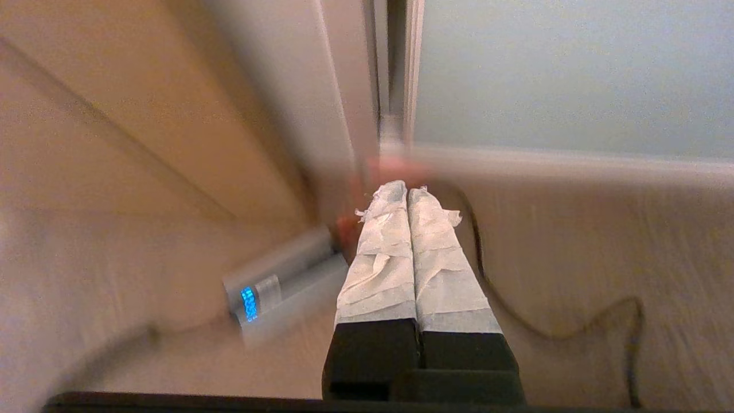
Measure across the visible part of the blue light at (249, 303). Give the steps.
Real span: about 5.7 cm
Opposite edges: (246, 287), (253, 320)
Span in pixels = sqrt((253 - 246)^2 + (320 - 287)^2) = 34 px
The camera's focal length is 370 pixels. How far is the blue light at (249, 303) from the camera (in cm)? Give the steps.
Distance from the camera = focal length * real span / span in pixels = 370 * 5.7 / 34 = 62.0 cm
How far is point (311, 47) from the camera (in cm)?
45.3
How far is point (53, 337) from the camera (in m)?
0.675
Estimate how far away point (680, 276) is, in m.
0.679
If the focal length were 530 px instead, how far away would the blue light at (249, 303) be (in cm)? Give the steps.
Distance from the camera = focal length * real span / span in pixels = 530 * 5.7 / 34 = 88.9 cm
